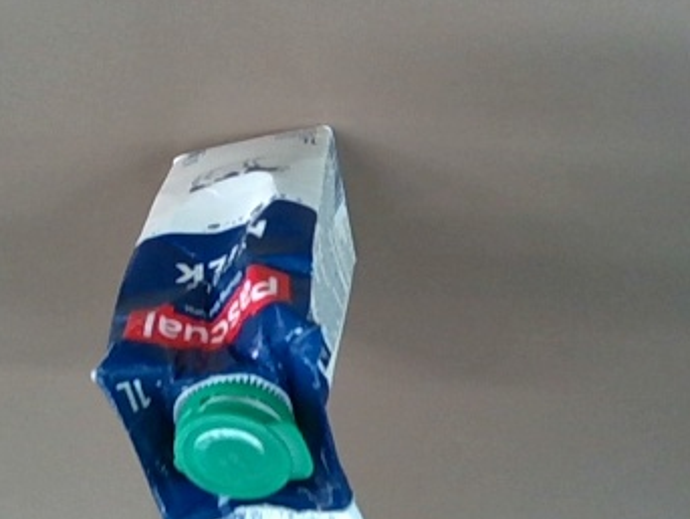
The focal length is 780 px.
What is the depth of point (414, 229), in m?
0.38
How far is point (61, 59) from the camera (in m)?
0.34
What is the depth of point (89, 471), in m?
0.44
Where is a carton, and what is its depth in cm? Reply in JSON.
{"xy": [245, 380], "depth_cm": 19.4}
